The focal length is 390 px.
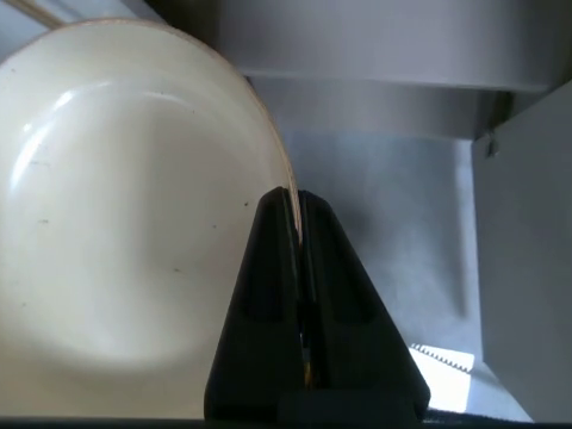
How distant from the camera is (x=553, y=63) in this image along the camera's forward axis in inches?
16.30

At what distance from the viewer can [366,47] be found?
0.453 meters

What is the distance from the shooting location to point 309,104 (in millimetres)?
754

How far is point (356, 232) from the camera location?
866mm

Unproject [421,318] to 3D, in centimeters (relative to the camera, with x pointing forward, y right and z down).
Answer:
(84.5, 28.5, 22.1)

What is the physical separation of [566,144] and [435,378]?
1.884ft

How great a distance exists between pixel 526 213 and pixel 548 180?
0.213 feet

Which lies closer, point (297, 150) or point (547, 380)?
point (547, 380)

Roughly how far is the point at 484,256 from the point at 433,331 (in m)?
0.236

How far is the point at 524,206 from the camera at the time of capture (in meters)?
0.552

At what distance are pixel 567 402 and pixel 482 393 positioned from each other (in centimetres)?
37.1

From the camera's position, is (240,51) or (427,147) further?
(427,147)

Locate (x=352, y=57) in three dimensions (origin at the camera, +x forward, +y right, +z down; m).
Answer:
(0.458, 0.076, -0.182)

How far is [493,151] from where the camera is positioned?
0.633m

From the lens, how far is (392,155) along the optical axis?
838mm

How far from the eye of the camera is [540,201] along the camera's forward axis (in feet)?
1.703

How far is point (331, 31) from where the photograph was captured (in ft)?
1.523

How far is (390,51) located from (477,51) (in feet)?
0.294

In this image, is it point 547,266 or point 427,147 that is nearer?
point 547,266

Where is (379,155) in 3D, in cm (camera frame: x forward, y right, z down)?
(84.4, 19.7, -12.5)

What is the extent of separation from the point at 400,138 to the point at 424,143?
4.8cm

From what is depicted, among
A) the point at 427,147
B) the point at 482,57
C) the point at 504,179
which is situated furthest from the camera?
the point at 427,147

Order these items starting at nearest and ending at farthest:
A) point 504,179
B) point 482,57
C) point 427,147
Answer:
point 482,57 < point 504,179 < point 427,147
